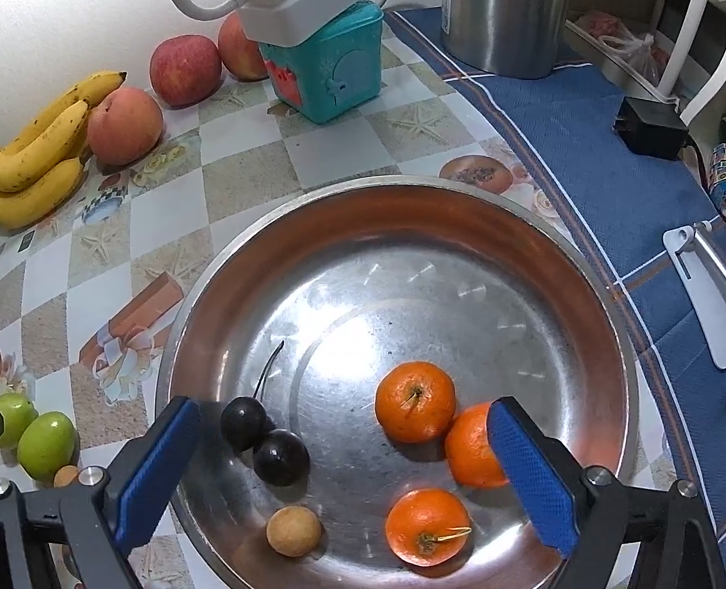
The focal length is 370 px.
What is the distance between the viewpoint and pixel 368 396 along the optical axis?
0.180 metres

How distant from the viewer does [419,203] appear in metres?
0.196

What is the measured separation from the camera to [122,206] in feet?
0.796

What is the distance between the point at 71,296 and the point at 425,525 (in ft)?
0.917

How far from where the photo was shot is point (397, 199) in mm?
195

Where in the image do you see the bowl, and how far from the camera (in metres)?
(569, 259), 0.168 metres

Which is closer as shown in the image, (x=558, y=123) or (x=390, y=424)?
(x=390, y=424)

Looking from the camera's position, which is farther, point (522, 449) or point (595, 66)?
point (595, 66)

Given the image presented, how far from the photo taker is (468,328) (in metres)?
0.191

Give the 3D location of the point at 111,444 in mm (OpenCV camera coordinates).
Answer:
(-155, 93, 172)

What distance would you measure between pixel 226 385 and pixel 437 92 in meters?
0.277

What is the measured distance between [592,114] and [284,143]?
0.930 feet

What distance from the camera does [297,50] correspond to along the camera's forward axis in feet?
0.639

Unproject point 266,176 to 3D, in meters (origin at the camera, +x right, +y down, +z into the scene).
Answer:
(-0.067, -0.083, 0.241)

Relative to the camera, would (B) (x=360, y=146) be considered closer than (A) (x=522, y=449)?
No

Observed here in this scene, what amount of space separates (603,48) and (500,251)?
39.7 cm

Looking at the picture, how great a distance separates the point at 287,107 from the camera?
275mm

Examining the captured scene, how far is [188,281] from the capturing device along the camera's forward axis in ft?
0.693
